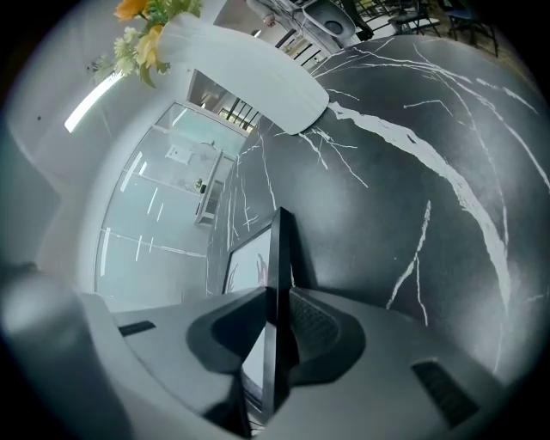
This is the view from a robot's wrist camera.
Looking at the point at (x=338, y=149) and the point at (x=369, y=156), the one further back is the point at (x=338, y=149).
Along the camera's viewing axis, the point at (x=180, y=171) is two hundred eleven centimetres out.
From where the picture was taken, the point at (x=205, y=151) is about two hundred forty-six centimetres away.
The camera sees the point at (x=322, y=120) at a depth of fourteen centimetres.
